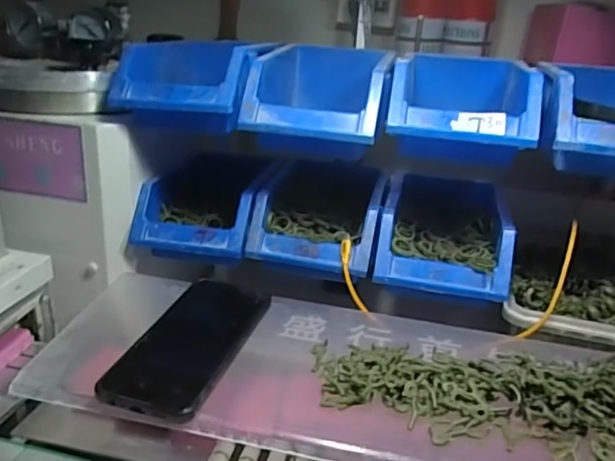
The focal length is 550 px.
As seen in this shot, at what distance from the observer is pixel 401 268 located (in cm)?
51.3

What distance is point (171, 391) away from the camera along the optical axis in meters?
0.386

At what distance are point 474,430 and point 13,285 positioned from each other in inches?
16.32

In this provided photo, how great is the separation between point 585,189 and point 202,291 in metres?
0.431

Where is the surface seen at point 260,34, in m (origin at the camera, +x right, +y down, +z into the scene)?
(-0.073, -0.306, 0.866)

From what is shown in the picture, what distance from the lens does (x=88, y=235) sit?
0.566 metres

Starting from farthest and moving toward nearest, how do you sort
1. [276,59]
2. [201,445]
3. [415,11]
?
[415,11] > [276,59] > [201,445]

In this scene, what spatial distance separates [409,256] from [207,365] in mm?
212

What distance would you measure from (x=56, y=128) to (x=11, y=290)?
15.8cm

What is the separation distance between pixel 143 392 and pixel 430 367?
0.678 ft

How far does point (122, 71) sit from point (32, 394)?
0.973ft

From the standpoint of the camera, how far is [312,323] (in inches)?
19.16

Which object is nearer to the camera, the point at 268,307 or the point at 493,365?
the point at 493,365

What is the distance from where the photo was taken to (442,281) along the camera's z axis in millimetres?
504

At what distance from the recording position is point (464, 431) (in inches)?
14.72

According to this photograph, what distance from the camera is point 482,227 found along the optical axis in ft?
1.896

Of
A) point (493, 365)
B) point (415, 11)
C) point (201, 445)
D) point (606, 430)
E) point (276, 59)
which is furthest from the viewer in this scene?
point (415, 11)

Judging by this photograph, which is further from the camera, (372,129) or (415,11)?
(415,11)

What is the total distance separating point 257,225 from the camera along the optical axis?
542mm

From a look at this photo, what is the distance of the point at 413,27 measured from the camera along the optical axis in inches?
29.43

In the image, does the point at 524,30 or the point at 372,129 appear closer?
the point at 372,129

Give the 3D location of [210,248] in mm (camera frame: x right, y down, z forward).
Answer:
(-95, 18, 543)

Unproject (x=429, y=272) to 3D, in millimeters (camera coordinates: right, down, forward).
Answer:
(113, 38, 510)
